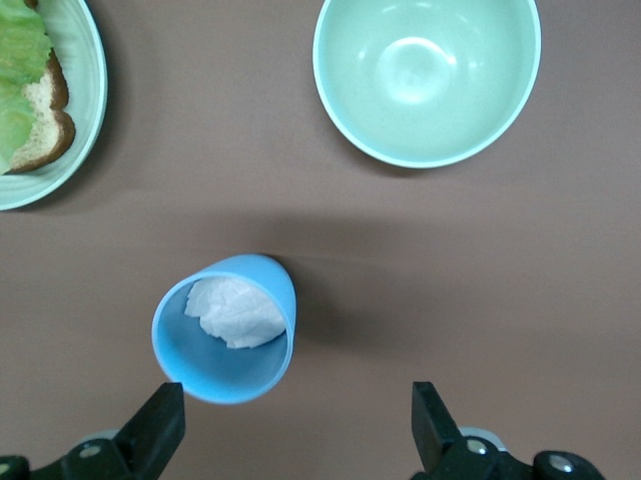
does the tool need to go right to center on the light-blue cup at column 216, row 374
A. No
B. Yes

A

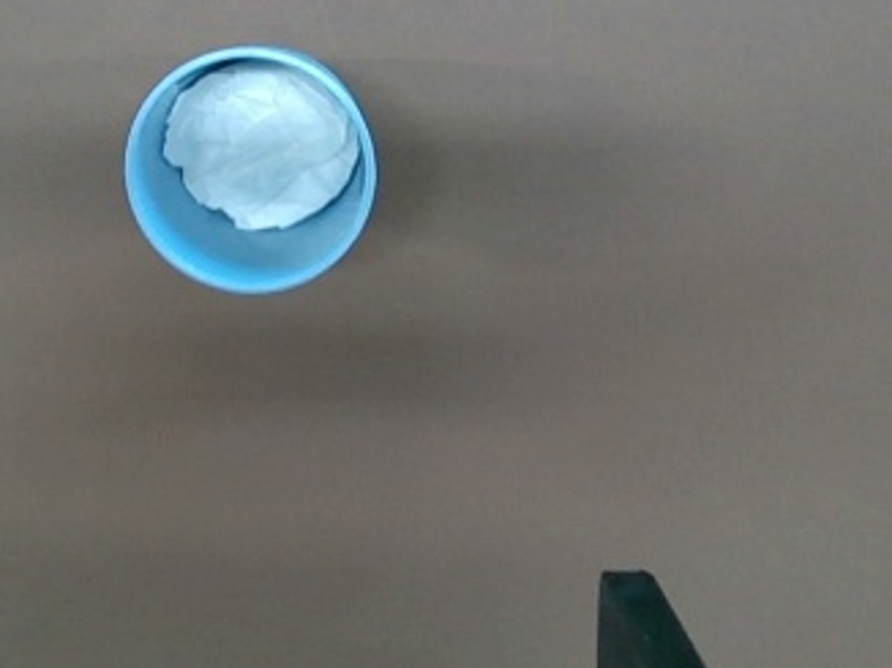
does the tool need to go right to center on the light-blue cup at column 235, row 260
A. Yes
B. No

B

